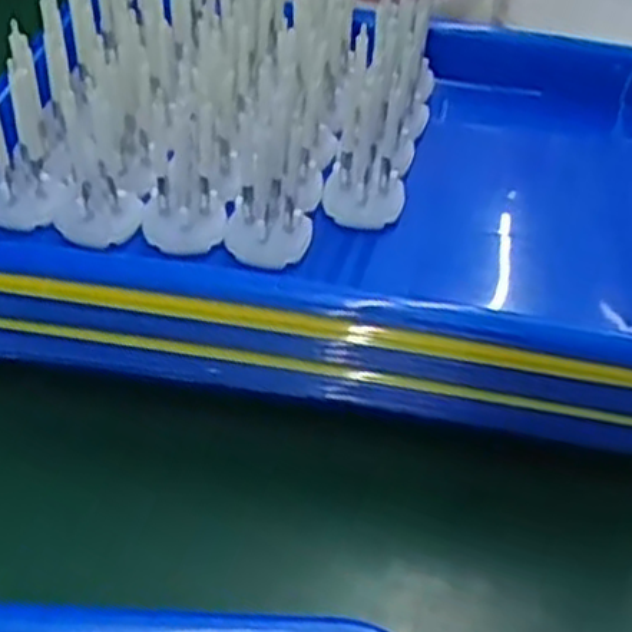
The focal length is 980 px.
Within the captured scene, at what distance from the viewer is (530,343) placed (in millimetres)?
347

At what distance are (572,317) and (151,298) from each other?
0.546 feet

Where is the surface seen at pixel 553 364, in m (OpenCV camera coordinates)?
(0.084, 0.017, 0.348)

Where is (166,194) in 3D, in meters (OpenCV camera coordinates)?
(-0.062, -0.050, 0.407)

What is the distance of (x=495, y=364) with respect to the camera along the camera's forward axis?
0.353 m

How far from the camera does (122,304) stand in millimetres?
368

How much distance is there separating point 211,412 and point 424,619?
12.6 centimetres

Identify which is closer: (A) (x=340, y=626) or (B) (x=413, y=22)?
(A) (x=340, y=626)

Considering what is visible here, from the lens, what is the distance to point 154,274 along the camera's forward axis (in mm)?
367

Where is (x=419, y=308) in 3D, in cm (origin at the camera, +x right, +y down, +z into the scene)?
(3.7, -0.2, 35.0)

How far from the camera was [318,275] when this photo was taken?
40.8 cm

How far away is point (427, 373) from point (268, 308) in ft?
0.208

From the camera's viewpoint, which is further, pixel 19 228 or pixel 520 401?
pixel 19 228

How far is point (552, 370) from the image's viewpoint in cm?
34.9

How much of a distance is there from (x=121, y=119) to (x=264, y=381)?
0.139 m

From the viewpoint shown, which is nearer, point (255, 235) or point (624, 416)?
point (624, 416)

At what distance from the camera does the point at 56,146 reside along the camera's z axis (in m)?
0.404

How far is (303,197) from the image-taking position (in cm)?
43.1

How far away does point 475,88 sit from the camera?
1.644ft

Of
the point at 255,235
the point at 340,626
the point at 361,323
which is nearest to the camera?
the point at 340,626

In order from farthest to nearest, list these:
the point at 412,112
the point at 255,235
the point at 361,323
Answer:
the point at 412,112, the point at 255,235, the point at 361,323

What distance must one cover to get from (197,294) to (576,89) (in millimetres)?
236

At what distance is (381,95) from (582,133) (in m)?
0.151
